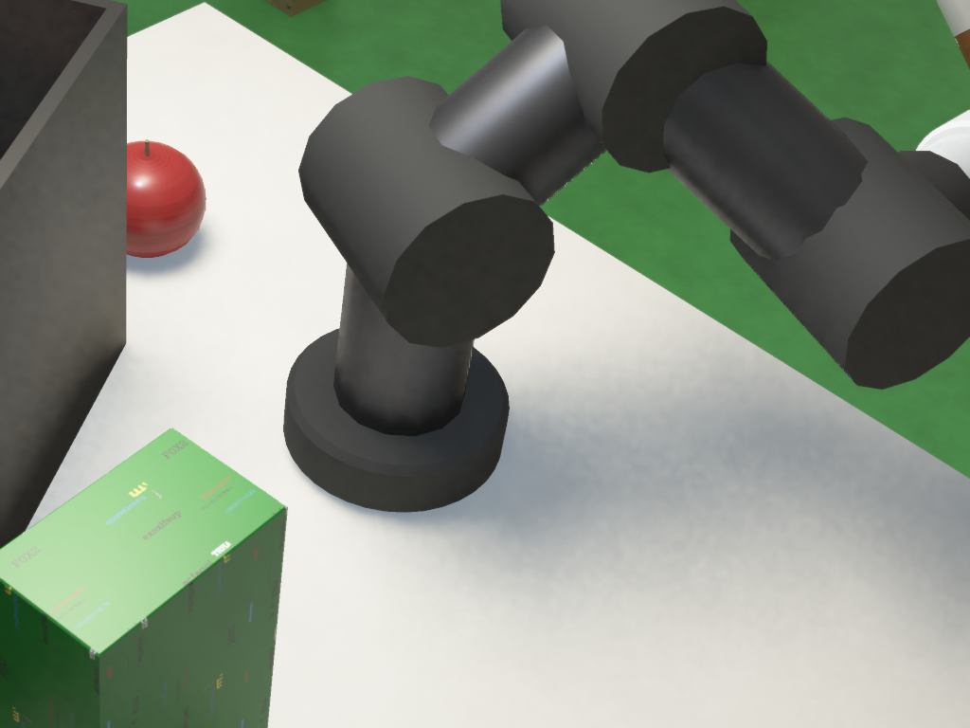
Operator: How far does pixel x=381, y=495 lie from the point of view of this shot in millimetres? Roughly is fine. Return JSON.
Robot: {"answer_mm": 938}
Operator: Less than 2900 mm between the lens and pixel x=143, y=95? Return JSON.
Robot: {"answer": true}
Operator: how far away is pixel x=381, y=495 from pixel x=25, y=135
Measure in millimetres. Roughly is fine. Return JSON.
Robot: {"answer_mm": 268}
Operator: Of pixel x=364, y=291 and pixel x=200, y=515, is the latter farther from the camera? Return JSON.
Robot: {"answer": false}
